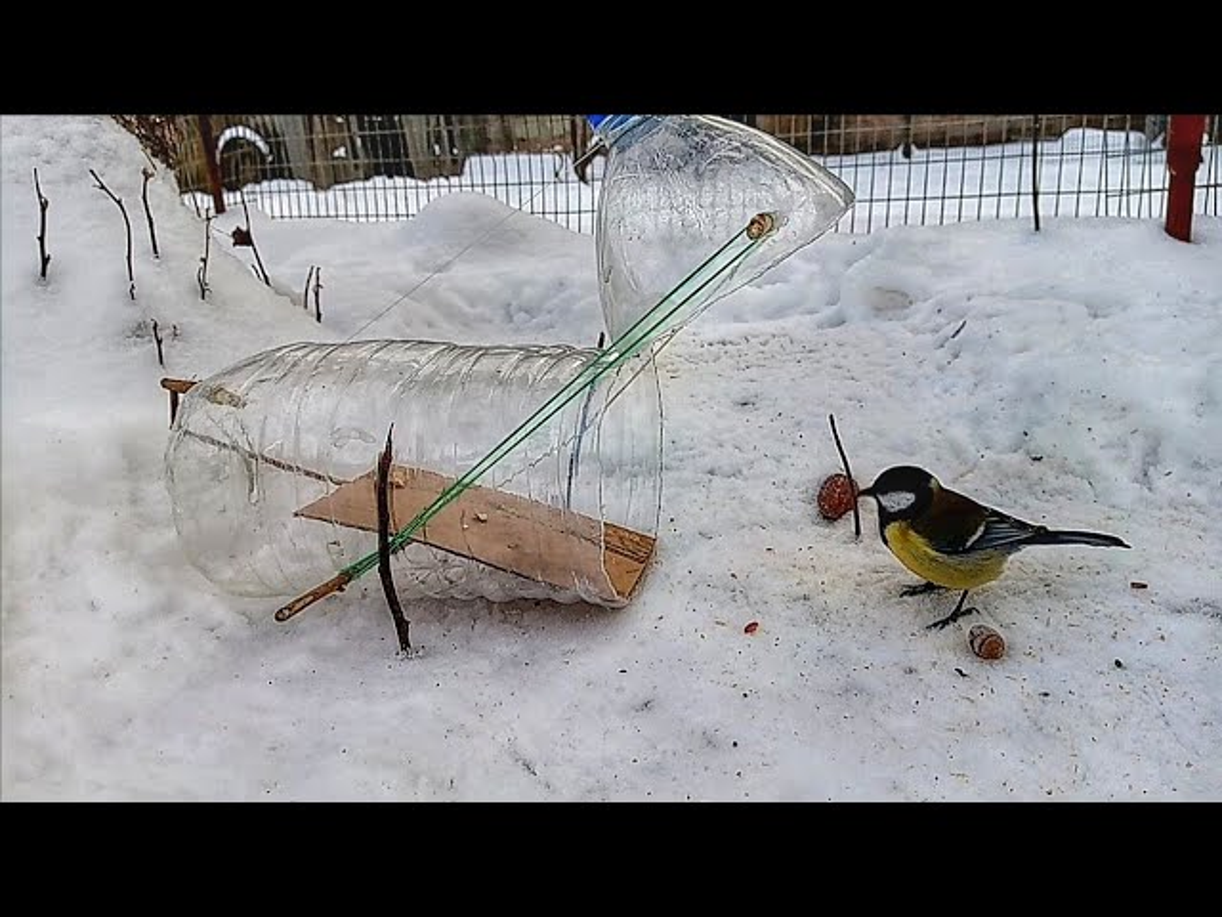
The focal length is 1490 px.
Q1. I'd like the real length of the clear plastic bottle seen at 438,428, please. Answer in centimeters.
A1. Maybe 26.5 cm.

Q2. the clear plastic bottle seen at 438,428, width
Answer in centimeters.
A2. About 13.8 cm, judging by the image.

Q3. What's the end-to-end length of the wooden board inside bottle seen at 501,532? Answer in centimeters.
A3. I'd say 18.3 cm.

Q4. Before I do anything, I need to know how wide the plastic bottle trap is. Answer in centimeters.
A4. The plastic bottle trap: about 16.6 cm.

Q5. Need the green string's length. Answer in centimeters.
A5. Somewhere around 28.1 cm.

